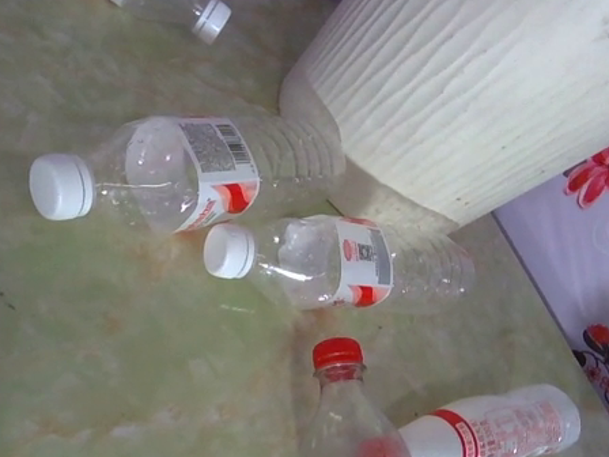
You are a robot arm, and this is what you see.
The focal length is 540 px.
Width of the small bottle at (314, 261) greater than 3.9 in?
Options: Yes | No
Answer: No
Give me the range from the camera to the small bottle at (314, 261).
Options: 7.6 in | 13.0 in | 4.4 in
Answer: 13.0 in
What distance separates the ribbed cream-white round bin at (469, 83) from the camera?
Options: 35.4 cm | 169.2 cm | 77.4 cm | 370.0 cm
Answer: 35.4 cm
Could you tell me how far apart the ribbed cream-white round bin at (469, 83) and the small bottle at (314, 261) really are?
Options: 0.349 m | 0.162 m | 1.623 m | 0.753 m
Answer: 0.162 m
